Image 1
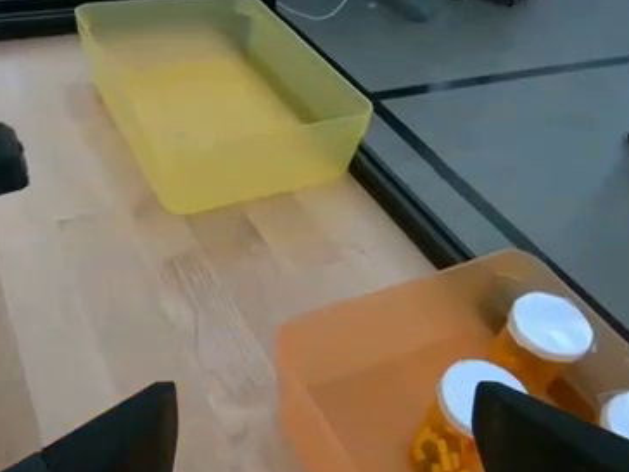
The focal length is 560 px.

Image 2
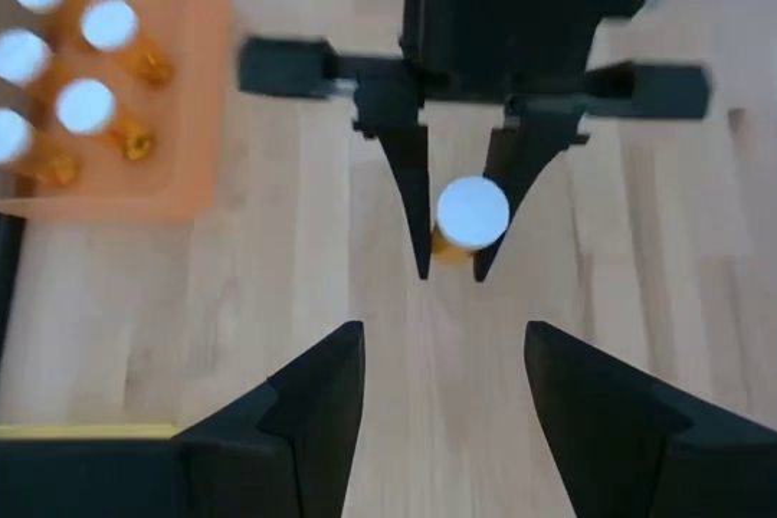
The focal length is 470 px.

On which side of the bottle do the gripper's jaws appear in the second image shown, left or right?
right
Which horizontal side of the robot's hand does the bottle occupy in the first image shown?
right
